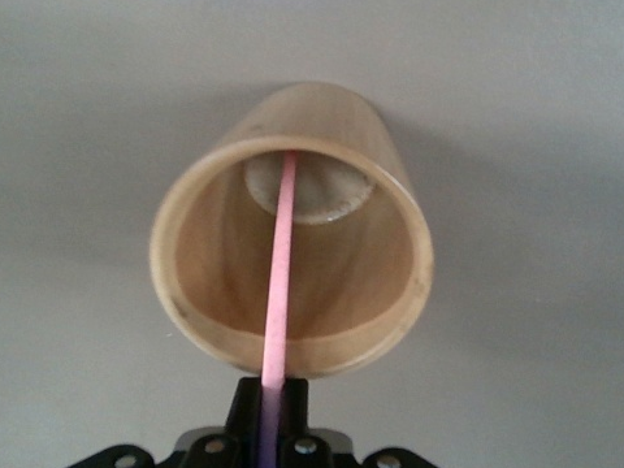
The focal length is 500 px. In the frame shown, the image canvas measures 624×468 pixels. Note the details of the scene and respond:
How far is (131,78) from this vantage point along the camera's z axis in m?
0.252

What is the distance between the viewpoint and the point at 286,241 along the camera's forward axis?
7.38 inches

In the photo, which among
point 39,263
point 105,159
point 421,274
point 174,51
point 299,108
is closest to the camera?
point 421,274

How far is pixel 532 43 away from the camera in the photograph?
234mm

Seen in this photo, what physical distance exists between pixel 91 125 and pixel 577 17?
24.4 centimetres

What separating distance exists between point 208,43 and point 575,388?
291 millimetres

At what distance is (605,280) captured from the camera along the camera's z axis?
279 millimetres

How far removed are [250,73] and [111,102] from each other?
75 millimetres

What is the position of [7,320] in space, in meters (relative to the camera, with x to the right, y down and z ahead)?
(-0.193, 0.055, 0.316)

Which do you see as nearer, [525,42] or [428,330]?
[525,42]

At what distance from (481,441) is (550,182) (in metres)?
0.178

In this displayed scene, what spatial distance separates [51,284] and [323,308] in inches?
7.82

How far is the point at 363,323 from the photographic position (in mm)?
169

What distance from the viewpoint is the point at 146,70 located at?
0.820 ft

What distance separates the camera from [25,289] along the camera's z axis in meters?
0.306

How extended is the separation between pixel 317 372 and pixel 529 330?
18.6 centimetres

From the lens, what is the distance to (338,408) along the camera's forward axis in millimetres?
327

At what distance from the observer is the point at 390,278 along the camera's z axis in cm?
17.2

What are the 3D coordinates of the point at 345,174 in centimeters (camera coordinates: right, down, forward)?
(1.7, -3.0, 25.2)

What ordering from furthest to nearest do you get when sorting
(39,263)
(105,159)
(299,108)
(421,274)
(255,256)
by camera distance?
(39,263) > (105,159) > (255,256) > (299,108) > (421,274)

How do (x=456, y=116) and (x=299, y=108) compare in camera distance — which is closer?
(x=299, y=108)

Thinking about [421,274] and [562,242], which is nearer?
[421,274]

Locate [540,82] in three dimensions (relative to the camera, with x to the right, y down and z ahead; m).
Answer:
(0.110, -0.073, 0.241)
